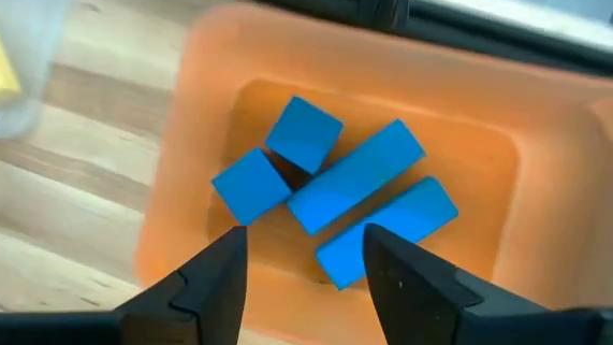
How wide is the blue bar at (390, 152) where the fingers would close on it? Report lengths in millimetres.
24
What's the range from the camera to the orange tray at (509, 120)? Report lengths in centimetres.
19.8
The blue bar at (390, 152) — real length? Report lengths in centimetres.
7.6
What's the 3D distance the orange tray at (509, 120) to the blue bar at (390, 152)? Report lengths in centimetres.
7.4
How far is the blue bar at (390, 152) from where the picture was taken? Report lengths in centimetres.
19.1
